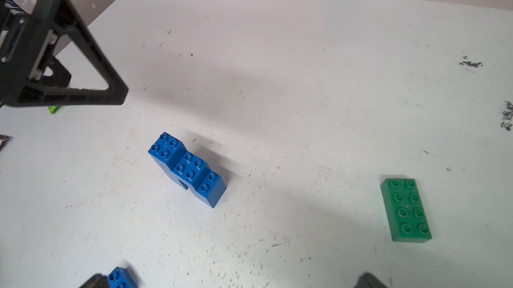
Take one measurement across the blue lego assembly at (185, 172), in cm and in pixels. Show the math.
True span ≈ 4.0 cm
Opposite edges: (177, 183), (198, 157)
Apparent span = √((198 - 177)² + (183 - 157)²) = 33 px
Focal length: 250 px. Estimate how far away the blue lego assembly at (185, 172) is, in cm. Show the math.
Distance = focal length · true span / apparent span = 250 · 4.0 / 33 = 30.3 cm
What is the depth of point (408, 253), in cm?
27.1
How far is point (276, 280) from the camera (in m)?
0.278
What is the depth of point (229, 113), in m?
0.408
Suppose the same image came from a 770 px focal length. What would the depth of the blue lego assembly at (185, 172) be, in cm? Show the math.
Distance = focal length · true span / apparent span = 770 · 4.0 / 33 = 93.3 cm
